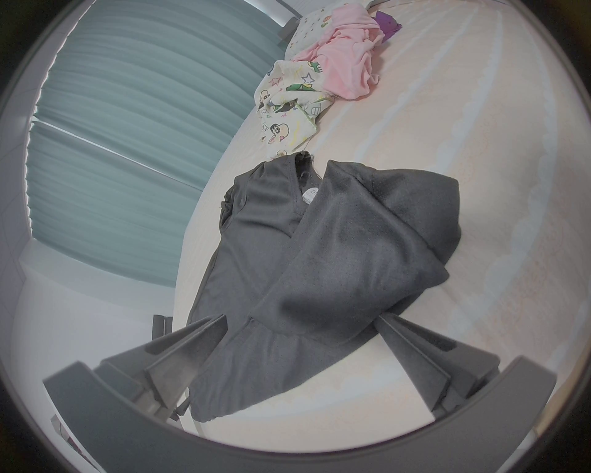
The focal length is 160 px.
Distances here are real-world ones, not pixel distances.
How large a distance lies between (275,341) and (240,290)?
10.5cm

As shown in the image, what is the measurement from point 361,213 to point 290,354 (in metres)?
0.126

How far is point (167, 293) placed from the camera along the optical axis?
1.977 meters

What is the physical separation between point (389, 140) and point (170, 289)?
3.032m

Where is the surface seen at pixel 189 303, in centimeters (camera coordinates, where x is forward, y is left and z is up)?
(47.0, 36.7, -23.2)

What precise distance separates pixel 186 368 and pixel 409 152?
0.202m

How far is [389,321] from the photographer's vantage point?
0.233 feet

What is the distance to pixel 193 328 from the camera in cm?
6.4

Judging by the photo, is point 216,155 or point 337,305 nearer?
point 337,305

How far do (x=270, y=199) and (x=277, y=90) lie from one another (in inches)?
9.42

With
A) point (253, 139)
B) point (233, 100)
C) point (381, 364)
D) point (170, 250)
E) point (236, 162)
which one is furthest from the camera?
point (170, 250)

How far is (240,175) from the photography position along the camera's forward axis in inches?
15.39

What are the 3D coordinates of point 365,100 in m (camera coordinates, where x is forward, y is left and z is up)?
(0.159, -0.093, 0.179)

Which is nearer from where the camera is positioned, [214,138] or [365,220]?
[365,220]

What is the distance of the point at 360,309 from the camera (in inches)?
3.63

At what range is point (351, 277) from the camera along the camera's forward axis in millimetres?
102

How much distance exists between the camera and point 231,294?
23.3 centimetres

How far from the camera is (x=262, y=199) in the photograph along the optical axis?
0.237 m

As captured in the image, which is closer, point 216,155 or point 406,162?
point 406,162

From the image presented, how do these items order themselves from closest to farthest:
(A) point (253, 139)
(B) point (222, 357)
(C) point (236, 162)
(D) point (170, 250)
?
1. (B) point (222, 357)
2. (A) point (253, 139)
3. (C) point (236, 162)
4. (D) point (170, 250)

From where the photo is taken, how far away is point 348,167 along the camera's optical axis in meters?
0.108

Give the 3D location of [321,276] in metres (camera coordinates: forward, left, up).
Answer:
(0.115, -0.019, -0.029)

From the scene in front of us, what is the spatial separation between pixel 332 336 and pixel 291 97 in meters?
0.315
